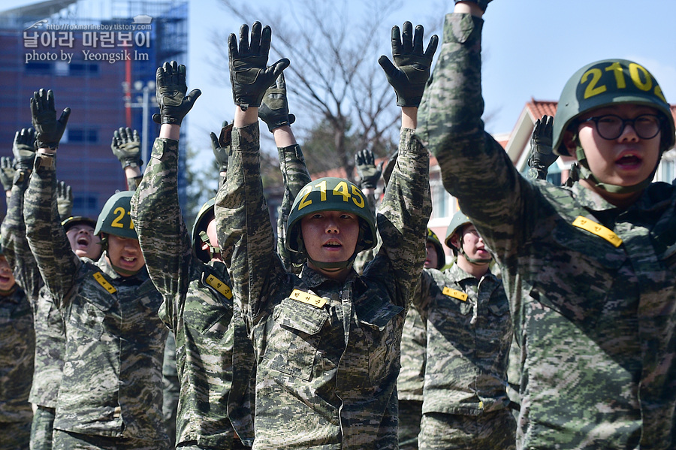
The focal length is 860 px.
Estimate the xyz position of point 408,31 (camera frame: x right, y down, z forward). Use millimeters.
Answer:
(347, -954, 4242)

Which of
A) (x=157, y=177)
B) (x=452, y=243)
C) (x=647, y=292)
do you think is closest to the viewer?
(x=647, y=292)

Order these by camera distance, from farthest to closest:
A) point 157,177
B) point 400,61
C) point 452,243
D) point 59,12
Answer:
1. point 59,12
2. point 452,243
3. point 157,177
4. point 400,61

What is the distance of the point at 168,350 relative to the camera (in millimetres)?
8820

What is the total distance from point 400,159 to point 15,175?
395 centimetres

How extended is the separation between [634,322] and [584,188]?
1.74ft

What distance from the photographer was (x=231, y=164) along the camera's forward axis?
4172 mm

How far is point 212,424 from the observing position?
4.97 meters

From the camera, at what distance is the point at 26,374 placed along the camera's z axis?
817cm

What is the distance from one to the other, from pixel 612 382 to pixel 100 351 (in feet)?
13.1

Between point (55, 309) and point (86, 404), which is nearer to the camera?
point (86, 404)

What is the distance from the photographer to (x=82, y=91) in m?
39.5

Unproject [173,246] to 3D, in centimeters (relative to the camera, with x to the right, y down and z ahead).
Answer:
(-100, 13, 518)

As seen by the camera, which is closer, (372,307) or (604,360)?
(604,360)

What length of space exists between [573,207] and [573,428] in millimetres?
786

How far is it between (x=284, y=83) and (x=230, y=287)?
1.49m

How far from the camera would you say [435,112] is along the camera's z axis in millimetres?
2961

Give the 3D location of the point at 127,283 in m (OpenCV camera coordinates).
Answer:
(-1.54, 0.43, 6.27)

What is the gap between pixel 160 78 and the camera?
214 inches

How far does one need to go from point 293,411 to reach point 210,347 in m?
1.13

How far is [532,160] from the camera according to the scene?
6527mm

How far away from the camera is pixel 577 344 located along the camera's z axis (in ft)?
9.84
